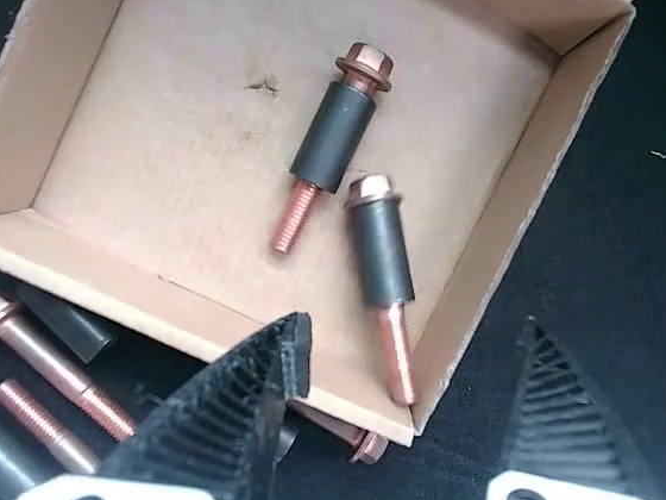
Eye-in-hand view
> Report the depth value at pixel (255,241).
About 20.4 centimetres.
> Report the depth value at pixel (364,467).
About 21.9 centimetres.
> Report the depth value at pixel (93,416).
About 20.3 centimetres.
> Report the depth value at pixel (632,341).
About 21.8 centimetres.
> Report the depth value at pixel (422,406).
About 18.3 centimetres.
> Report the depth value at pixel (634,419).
About 22.0 centimetres.
